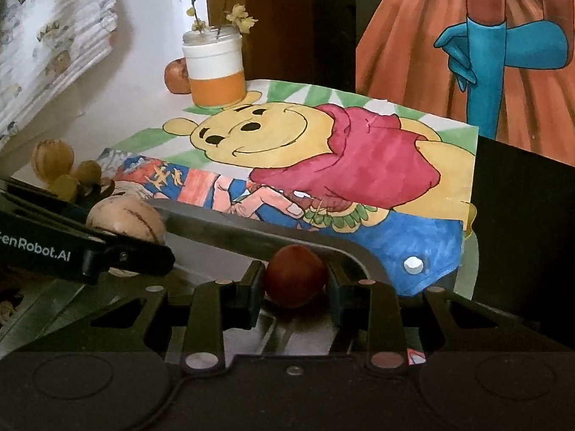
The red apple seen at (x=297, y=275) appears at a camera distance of 13.7 cm.
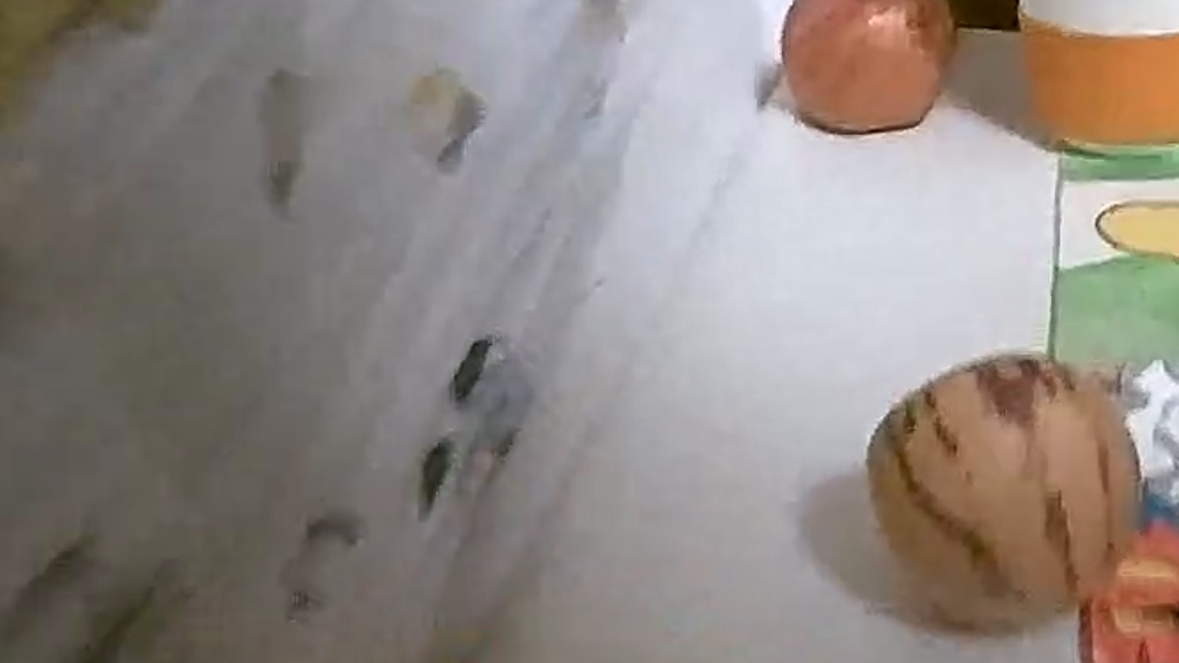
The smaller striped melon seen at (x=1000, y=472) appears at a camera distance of 22.0 cm.
